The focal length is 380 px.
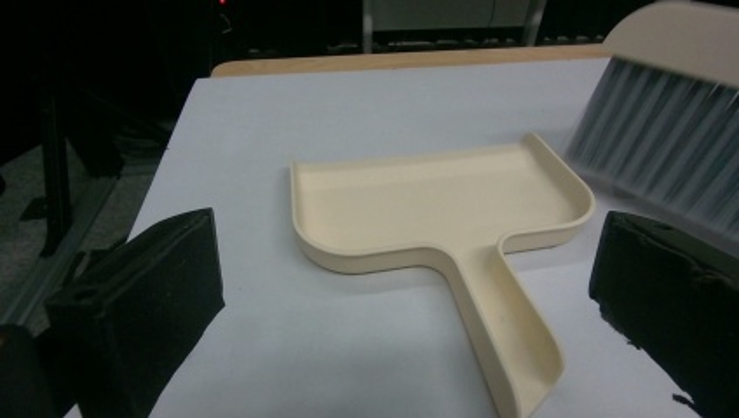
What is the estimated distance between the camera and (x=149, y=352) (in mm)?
69

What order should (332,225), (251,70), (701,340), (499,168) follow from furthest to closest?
(251,70)
(499,168)
(332,225)
(701,340)

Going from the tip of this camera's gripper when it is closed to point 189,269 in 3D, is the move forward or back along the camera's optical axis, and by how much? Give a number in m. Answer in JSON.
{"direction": "back", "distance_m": 0.033}

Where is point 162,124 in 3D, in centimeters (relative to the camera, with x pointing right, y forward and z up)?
(-71.6, 130.2, 29.4)

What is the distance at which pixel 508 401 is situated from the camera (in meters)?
0.140

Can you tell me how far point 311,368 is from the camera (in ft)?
0.537

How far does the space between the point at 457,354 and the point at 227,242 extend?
0.455 ft

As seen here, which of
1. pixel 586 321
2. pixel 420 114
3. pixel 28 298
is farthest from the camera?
pixel 28 298

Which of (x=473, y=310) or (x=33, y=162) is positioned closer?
(x=473, y=310)

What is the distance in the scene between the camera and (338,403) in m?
0.153

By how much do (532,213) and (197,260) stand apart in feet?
0.670

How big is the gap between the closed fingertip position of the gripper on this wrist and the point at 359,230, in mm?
109

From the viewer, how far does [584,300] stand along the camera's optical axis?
0.617ft

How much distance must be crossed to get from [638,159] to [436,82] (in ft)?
0.670

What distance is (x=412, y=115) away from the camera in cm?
32.5

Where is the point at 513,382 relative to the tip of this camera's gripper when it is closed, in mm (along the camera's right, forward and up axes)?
(43, 24, -56)

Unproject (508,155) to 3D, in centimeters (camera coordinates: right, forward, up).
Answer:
(10.0, 27.4, 3.9)

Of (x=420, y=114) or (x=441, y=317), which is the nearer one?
(x=441, y=317)

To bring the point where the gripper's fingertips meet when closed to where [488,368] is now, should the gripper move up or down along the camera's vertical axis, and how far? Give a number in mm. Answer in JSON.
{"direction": "down", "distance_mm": 57}

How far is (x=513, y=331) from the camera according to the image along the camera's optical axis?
0.564 ft

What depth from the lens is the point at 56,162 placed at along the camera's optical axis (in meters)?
1.047

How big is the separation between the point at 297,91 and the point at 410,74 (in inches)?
4.65

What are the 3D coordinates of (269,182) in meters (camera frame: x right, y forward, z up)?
(-0.069, 0.259, 0.019)

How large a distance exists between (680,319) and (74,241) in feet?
4.236

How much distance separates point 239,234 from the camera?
22.3cm

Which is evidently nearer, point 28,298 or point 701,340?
point 701,340

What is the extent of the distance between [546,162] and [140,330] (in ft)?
0.835
